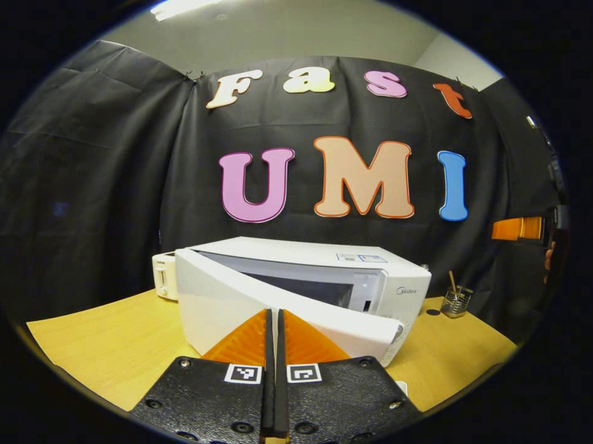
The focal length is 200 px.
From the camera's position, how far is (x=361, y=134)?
0.620 m

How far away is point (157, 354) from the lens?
0.228m

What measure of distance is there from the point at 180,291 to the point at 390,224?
0.626m

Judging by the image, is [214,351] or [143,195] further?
[143,195]

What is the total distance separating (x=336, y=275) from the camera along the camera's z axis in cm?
27.7

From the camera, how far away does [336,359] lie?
0.254ft

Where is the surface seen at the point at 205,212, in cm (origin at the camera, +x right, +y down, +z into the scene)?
(-37.6, -4.7, 75.7)

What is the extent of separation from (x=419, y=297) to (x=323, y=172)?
20.29 inches

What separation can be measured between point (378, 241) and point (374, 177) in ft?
0.787

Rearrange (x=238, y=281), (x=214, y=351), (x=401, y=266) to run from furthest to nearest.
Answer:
1. (x=401, y=266)
2. (x=238, y=281)
3. (x=214, y=351)

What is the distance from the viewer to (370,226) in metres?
0.621

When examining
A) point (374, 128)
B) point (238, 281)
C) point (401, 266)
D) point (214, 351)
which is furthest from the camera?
point (374, 128)

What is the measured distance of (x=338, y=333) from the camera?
0.120 m

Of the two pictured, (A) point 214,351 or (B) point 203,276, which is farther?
(B) point 203,276

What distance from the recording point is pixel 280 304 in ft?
0.470

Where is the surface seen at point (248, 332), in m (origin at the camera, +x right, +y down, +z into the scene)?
(-0.027, 0.077, 0.101)

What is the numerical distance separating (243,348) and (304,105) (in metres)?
0.842

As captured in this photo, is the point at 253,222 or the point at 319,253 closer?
the point at 319,253

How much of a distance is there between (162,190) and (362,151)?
0.858 meters

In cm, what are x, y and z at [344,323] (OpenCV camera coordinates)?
(3.7, 8.3, 12.3)

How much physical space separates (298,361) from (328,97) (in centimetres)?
87.6

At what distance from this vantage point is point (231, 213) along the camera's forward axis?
28.80 inches

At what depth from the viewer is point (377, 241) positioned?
2.034 ft
